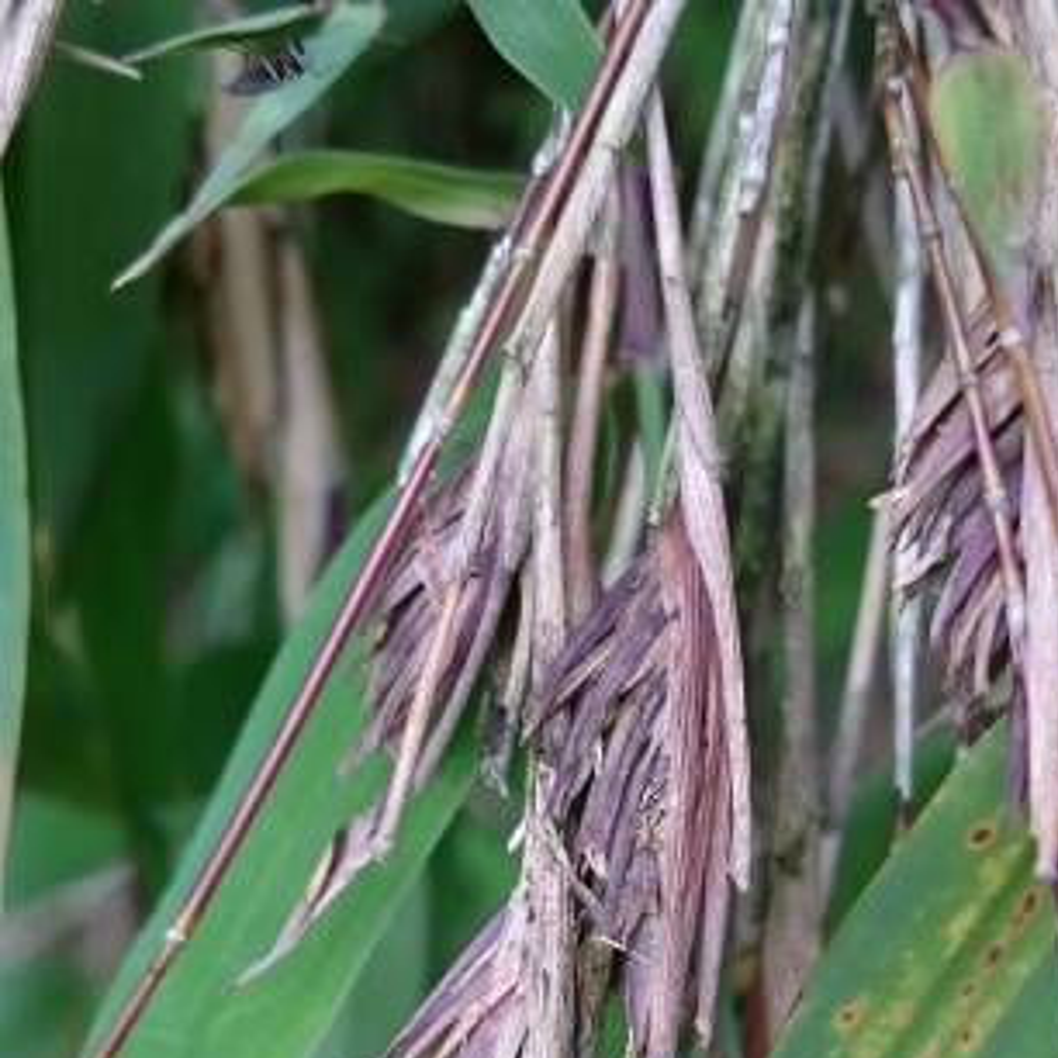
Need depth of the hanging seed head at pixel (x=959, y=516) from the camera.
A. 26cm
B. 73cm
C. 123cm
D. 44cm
D. 44cm
